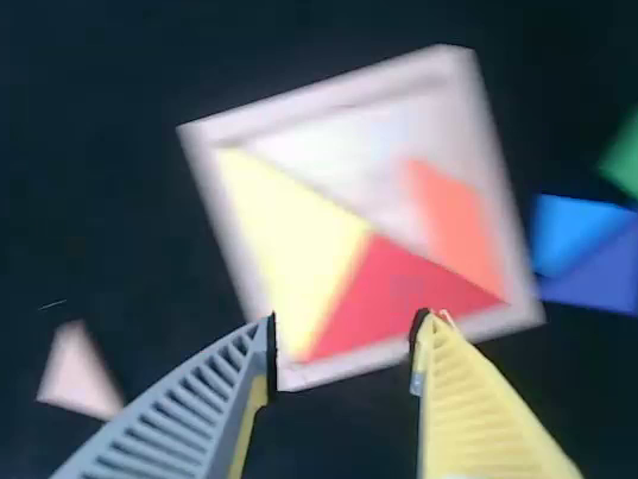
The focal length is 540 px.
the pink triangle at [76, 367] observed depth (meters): 0.24
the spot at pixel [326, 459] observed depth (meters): 0.25
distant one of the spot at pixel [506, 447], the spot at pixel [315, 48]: spot at pixel [315, 48]
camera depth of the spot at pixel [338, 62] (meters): 0.24
